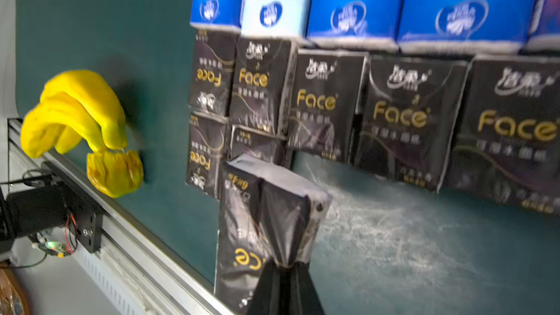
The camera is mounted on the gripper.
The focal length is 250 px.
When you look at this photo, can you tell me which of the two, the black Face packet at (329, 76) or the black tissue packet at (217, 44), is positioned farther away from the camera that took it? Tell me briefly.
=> The farther one is the black tissue packet.
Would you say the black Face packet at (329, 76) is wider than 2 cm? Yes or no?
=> Yes.
